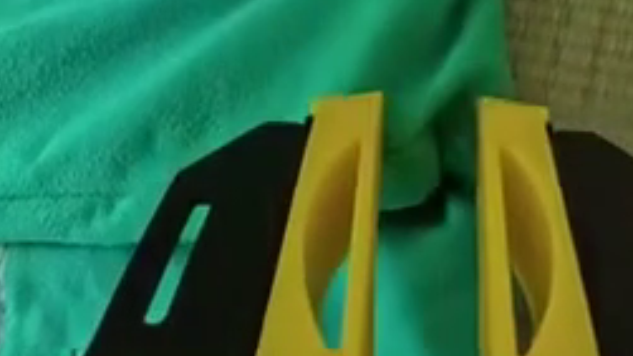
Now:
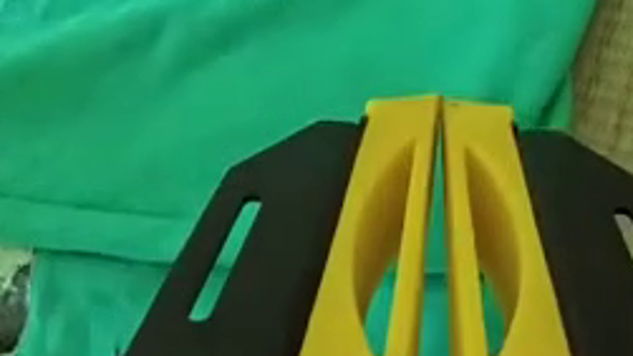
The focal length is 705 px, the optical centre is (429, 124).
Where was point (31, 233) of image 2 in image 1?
[4, 233]
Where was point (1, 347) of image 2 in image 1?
out of view
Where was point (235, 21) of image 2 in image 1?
out of view
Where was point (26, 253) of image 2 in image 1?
out of view
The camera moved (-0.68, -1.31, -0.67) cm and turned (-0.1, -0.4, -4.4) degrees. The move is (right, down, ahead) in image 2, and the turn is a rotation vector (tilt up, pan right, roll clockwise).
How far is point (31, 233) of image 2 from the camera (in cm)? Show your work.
In image 1: (4, 233)
Lens distortion: too large to triangulate
Estimated depth ≈ 21.9 cm
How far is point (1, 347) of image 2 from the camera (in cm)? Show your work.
In image 1: out of view, so can't triangulate
Estimated depth ≈ 20.7 cm
